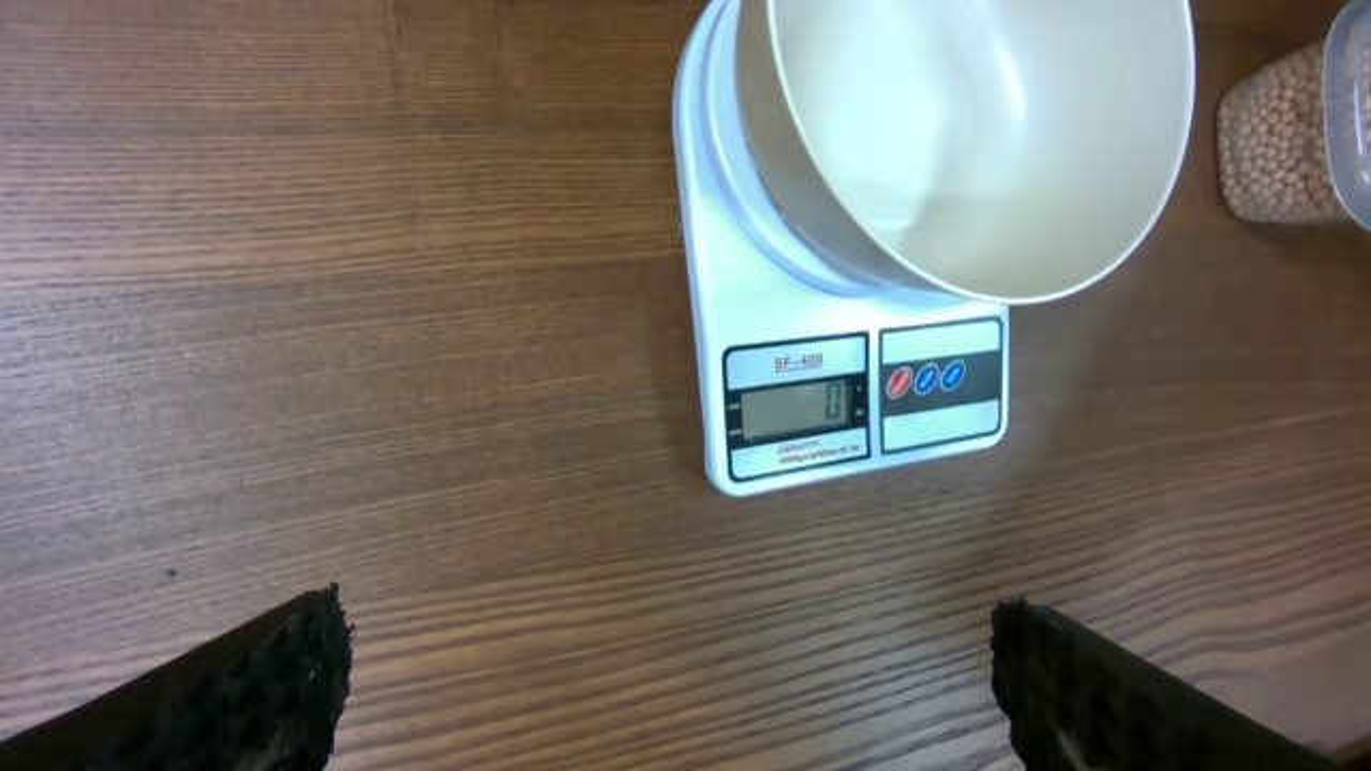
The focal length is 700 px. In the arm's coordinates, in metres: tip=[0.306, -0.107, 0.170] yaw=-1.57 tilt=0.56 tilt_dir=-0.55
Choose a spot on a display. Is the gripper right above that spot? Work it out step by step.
Display: at (797, 403)
Where the gripper would land: (537, 481)
Offset right in the picture ~ 0.102 m
Offset up in the picture ~ 0.031 m
Picture right, in the arm's axes = (cos(yaw), sin(yaw)) = (cos(-1.57), sin(-1.57)) = (0.001, -1.000)
Picture up, in the arm's axes = (-sin(yaw), cos(yaw)) = (1.000, 0.001)
Move = offset right * picture right + offset up * picture up = 0.102 * (0.001, -1.000) + 0.031 * (1.000, 0.001) = (0.031, -0.102) m
Goal = tip + move = (0.306, -0.107) + (0.031, -0.102) = (0.337, -0.209) m
Length of the move = sqrt(0.031**2 + (-0.102)**2) = 0.107 m
Lined up (within 0.02 m)? 0.107 >= 0.02, so no
